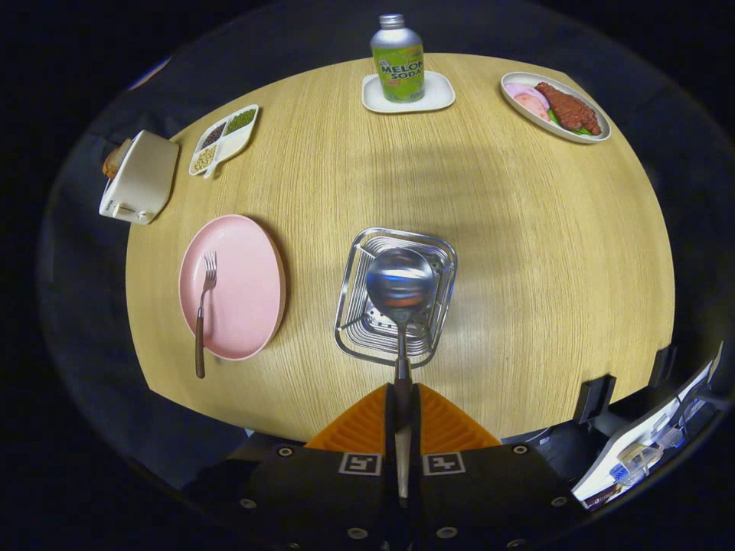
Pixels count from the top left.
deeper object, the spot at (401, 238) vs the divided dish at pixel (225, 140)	The divided dish at pixel (225, 140)
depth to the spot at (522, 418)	22 cm
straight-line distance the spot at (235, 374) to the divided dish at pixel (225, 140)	47 cm
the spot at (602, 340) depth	20 cm
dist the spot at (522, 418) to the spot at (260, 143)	61 cm
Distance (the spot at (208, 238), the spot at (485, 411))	46 cm
